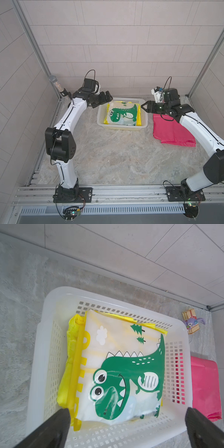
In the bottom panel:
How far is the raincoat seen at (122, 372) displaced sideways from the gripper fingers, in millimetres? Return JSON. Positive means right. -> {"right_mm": -14}
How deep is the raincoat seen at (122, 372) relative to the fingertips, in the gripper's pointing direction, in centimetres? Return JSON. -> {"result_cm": 13.4}
